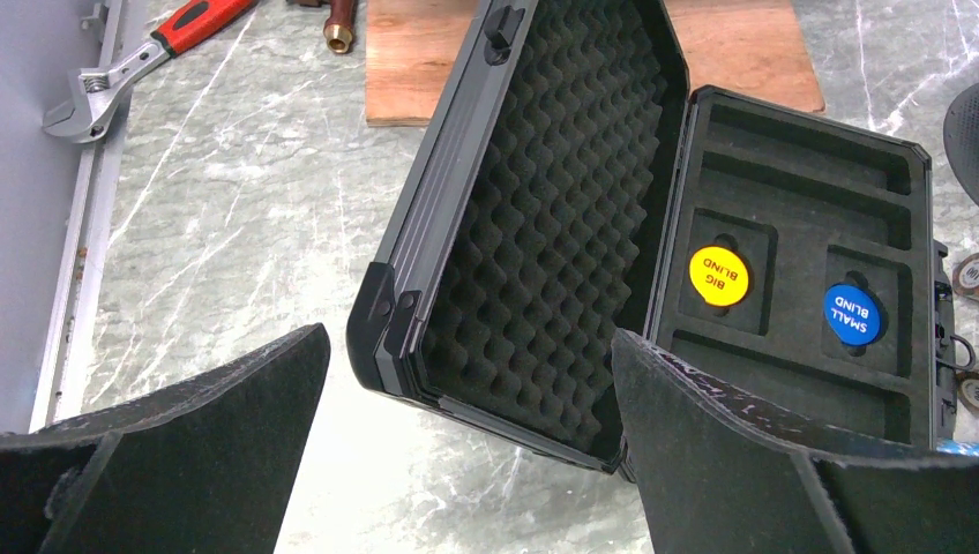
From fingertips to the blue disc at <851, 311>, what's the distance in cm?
37.3
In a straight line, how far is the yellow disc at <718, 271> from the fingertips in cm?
30.4
